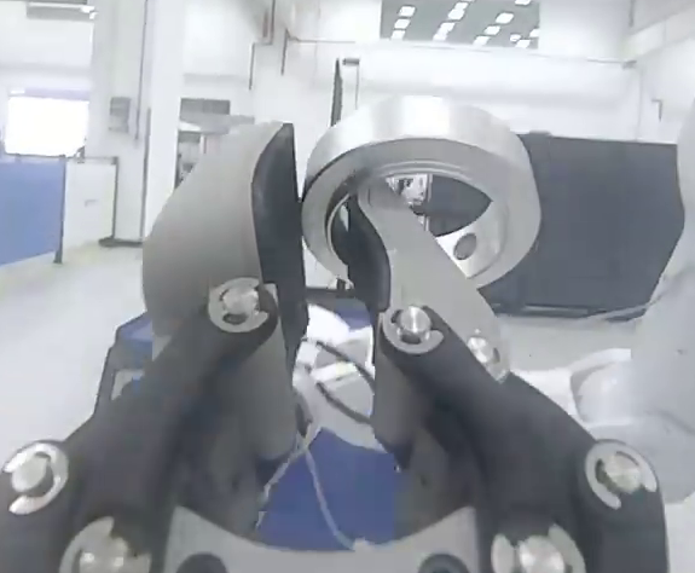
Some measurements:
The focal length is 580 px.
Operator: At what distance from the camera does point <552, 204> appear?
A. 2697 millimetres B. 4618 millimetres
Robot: B
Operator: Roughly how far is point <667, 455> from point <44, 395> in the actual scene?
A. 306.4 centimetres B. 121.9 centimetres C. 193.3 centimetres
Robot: A
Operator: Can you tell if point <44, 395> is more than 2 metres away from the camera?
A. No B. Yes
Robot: B
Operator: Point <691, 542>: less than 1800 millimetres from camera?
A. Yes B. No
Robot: B
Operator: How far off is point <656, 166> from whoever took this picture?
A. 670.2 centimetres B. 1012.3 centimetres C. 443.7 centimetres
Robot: C
